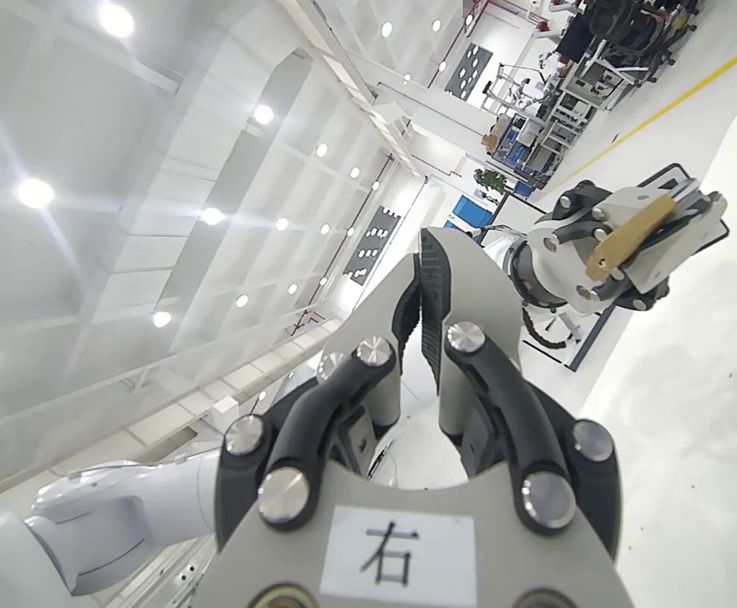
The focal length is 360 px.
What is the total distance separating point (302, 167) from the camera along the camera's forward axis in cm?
505.4

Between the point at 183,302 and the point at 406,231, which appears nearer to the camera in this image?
the point at 183,302

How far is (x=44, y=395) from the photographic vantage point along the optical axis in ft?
12.752

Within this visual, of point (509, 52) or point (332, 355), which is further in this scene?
point (509, 52)

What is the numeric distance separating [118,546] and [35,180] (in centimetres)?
355.1

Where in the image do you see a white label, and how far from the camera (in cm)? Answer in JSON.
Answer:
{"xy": [401, 557], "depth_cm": 5.5}

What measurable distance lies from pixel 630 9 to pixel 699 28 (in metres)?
0.719

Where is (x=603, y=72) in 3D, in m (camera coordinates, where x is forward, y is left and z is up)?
(3.806, -2.945, 2.879)

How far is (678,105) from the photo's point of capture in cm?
238.7

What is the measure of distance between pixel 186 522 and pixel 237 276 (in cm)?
515.6

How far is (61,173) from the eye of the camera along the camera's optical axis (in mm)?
2905

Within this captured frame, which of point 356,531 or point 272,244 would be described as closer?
point 356,531

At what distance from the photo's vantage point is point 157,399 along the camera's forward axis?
5.210 m

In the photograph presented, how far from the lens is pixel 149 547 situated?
1.523 ft

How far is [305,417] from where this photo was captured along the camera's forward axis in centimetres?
7.6

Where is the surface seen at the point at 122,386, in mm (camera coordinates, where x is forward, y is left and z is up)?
(4599, 2923, -974)

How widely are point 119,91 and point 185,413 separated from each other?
3.970 meters

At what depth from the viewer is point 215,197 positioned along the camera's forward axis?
4189 millimetres
